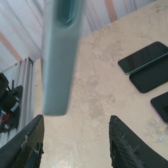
Question: What is the depth value of the teal-edged dark phone at (x=144, y=56)?
Answer: around 48.5 cm

Question: What is the longest dimension of the teal-edged dark phone at (x=144, y=56)?
Answer: around 14.7 cm

Question: What's the distance to the black empty case at (x=162, y=73) from the camera position?
Answer: around 42.3 cm

